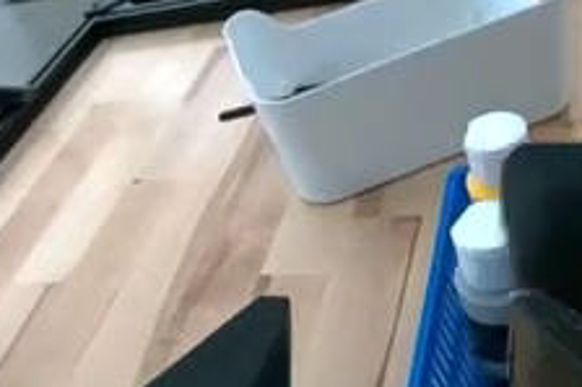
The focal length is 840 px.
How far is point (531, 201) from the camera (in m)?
0.222
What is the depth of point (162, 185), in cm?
57.7
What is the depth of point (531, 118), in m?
0.508
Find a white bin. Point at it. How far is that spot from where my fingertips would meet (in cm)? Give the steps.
Where the fingertips would meet: at (408, 329), depth ≈ 11.0 cm
White bin: at (370, 79), depth ≈ 45.8 cm
Forward = object depth - fingertip depth = 45.8 - 11.0 = 34.8 cm
Right of the fingertips ≈ 1.2 cm
Down from the fingertips ≈ -7.5 cm
Straight-line distance = √(forward² + right² + down²) = √(34.8² + 1.2² + (-7.5)²) = 35.6 cm
